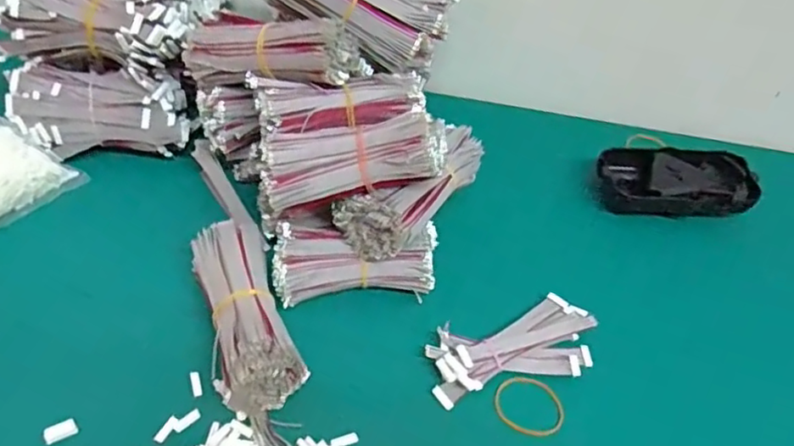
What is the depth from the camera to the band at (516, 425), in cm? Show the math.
Edge pixels: (494, 408), (564, 408)
True size parallel to the image plane ≈ 3.9 cm
Size in the image = 564 - 494 = 70 px
Focal length ≈ 610 px
Distance from the camera = focal length * true size / size in the image = 610 * 3.9 / 70 = 34.0 cm
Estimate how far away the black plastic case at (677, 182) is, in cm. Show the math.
Edge pixels: (593, 182), (757, 182)
True size parallel to the image plane ≈ 12.0 cm
Size in the image = 757 - 593 = 164 px
Distance from the camera = focal length * true size / size in the image = 610 * 12.0 / 164 = 44.6 cm
